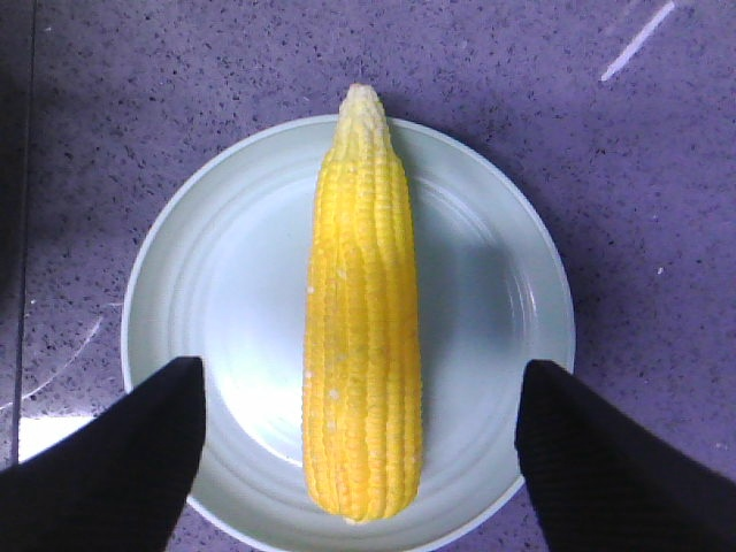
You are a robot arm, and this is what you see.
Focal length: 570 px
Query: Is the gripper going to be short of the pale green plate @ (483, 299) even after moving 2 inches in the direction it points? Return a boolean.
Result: true
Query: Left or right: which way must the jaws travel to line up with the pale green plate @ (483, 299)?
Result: right
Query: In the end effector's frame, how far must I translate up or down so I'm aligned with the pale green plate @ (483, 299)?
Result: down: 4.4 centimeters
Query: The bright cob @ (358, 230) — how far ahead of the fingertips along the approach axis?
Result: 11.3 centimeters
